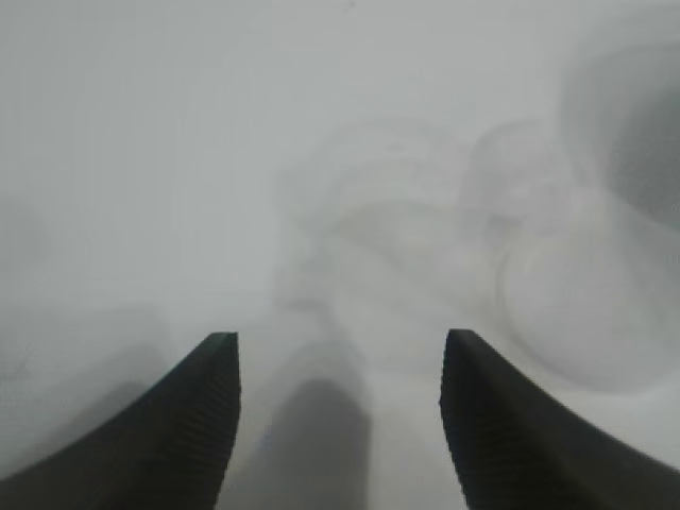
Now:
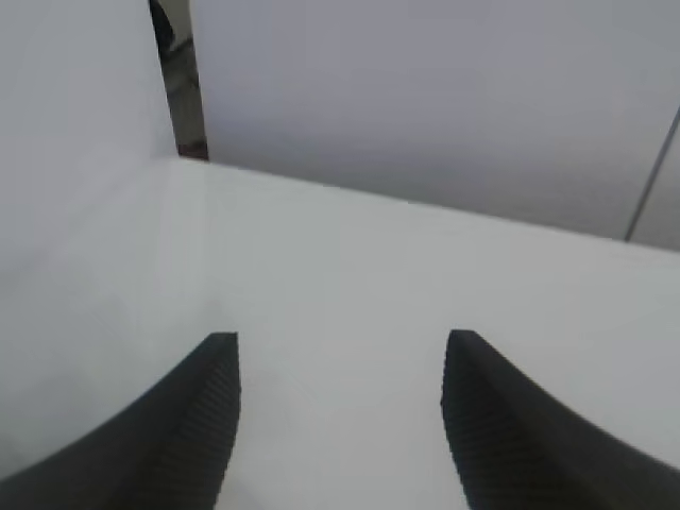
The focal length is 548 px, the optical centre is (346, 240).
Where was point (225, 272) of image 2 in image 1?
out of view
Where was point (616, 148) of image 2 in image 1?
out of view
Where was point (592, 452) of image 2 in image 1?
on the gripper
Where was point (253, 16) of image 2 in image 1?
out of view
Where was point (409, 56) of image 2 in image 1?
out of view
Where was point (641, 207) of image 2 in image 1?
out of view
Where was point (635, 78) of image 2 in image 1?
out of view
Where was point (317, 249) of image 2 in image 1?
out of view
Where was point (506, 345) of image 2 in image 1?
[199, 19]
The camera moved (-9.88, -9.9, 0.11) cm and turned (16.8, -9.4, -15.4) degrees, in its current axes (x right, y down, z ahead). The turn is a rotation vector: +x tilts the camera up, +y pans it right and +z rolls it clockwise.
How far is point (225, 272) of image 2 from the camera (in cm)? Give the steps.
Match in image 1: out of view, so can't triangulate
Estimated depth ≈ 37.7 cm
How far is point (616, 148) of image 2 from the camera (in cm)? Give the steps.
Match in image 1: out of view, so can't triangulate
Estimated depth ≈ 43.9 cm
